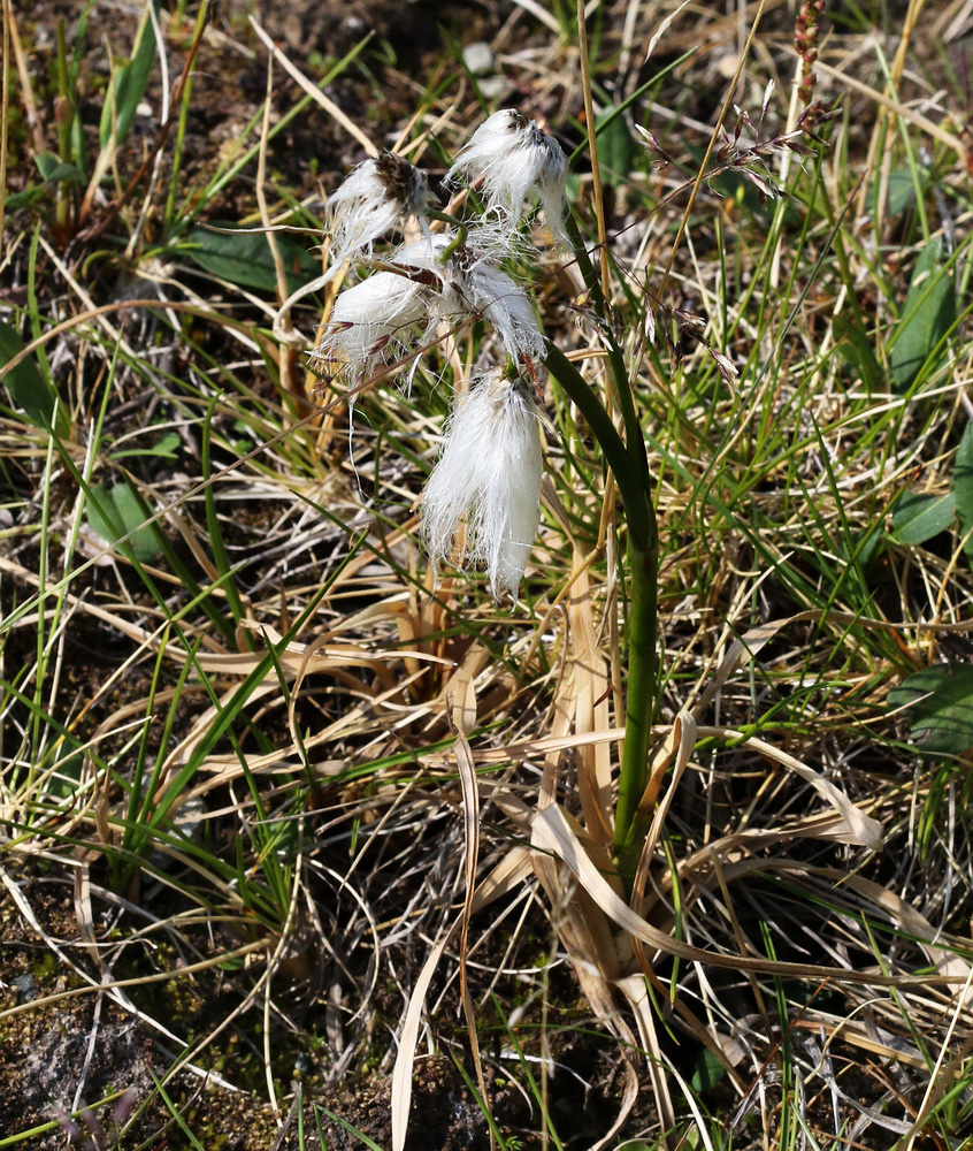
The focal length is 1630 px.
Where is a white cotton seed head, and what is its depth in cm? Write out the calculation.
Location: (489, 482)
Edge pixels: (493, 593), (498, 372)
Span in the image = sqrt((498 - 493)^2 + (593 - 372)^2) = 221 px
Real span: about 3.7 cm
Depth = focal length * real span / span in the image = 1630 * 3.7 / 221 = 27.3 cm
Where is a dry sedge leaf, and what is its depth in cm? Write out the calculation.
Location: (667, 944)
Edge pixels: (533, 840), (960, 982)
Span in the image = sqrt((960 - 533)^2 + (982 - 840)^2) = 450 px
Real span: about 9.1 cm
Depth = focal length * real span / span in the image = 1630 * 9.1 / 450 = 33.0 cm
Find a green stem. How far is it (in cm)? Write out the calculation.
Location: (638, 604)
Edge pixels: (560, 351), (629, 881)
Span in the image = sqrt((629 - 560)^2 + (881 - 351)^2) = 534 px
Real span: about 9.9 cm
Depth = focal length * real span / span in the image = 1630 * 9.9 / 534 = 30.2 cm
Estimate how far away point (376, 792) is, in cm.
38.4
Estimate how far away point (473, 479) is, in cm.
27.1
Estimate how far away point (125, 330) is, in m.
0.469
